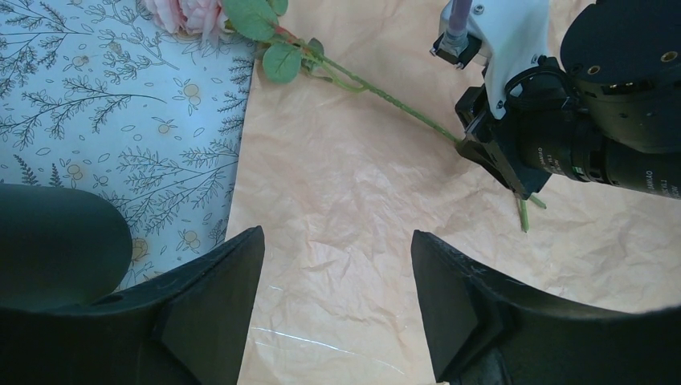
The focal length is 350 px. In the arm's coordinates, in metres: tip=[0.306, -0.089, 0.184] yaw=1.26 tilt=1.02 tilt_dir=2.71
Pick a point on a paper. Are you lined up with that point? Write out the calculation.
Paper: at (353, 176)
Where the gripper would land if lowered straight down: (305, 241)
Error right in the picture ≈ 0.044 m
Error up in the picture ≈ 0.059 m
Picture right, in the arm's axes = (cos(yaw), sin(yaw)) = (cos(1.26), sin(1.26)) = (0.306, 0.952)
Picture up, in the arm's axes = (-sin(yaw), cos(yaw)) = (-0.952, 0.306)
Move = error right * picture right + error up * picture up = 0.044 * (0.306, 0.952) + 0.059 * (-0.952, 0.306) = (-0.043, 0.060) m
New position = tip + move = (0.306, -0.089) + (-0.043, 0.060) = (0.263, -0.029) m
Length of the move = sqrt((-0.043)^2 + 0.060^2) = 0.074 m
Lined up (within 0.02 m)? 0.074 >= 0.02, so no
